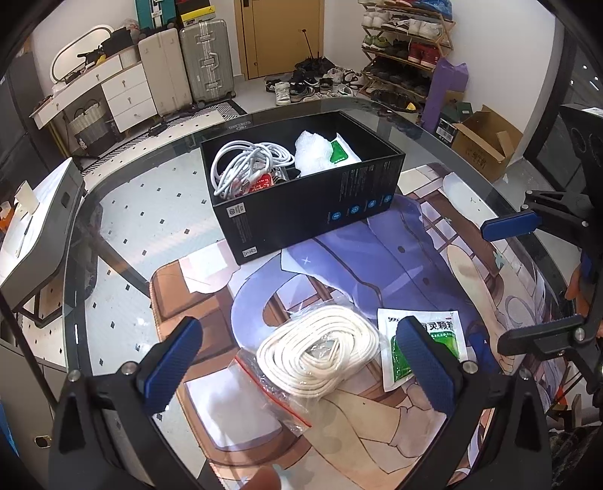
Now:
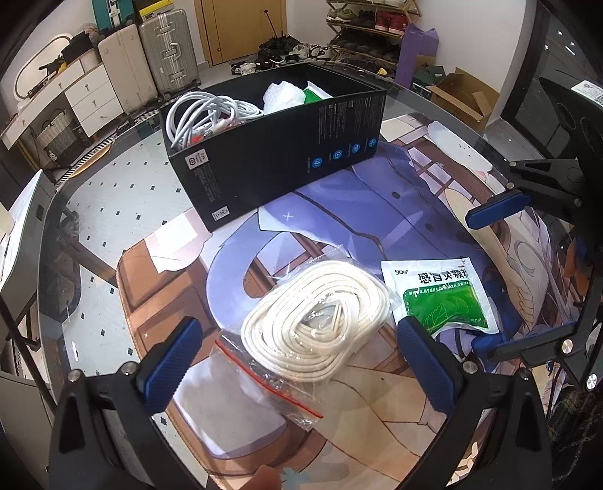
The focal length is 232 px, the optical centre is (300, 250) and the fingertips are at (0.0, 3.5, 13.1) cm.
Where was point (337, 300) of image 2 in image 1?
[336, 338]
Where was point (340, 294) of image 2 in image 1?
[339, 333]
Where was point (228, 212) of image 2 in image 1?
[256, 251]
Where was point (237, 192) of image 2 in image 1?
[266, 236]
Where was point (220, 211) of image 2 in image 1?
[249, 250]
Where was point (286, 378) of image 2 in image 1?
[288, 392]
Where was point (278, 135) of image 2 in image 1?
[305, 195]
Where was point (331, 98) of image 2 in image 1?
[354, 164]
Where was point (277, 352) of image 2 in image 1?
[284, 372]
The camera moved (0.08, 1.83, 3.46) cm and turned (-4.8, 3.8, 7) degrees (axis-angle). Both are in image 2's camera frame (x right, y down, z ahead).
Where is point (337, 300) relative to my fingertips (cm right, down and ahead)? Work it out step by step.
Same point in image 1: (336, 338)
Lens distortion: too large to triangulate
Estimated depth ≈ 13.2 cm
Right of the camera = (x − centre x) × depth / focal length = (337 − 300) × 13.2 / 232 = 2.1 cm
Down from the camera = (y − centre y) × depth / focal length = (300 − 250) × 13.2 / 232 = 2.8 cm
From the fingertips = (right, down, depth) − fingertips = (2.1, 2.8, 13.2) − (0.0, 3.5, 13.1) = (2.1, -0.7, 0.1) cm
Would closing now pinch that exact spot? maybe
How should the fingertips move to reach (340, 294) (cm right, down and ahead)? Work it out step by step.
Same point in image 1: (339, 333)
Lens distortion: too large to triangulate
Estimated depth ≈ 13.4 cm
Right of the camera = (x − centre x) × depth / focal length = (340 − 300) × 13.4 / 232 = 2.3 cm
Down from the camera = (y − centre y) × depth / focal length = (294 − 250) × 13.4 / 232 = 2.5 cm
From the fingertips = (right, down, depth) − fingertips = (2.3, 2.5, 13.4) − (0.0, 3.5, 13.1) = (2.3, -1.0, 0.3) cm
Would closing now pinch that exact spot? maybe
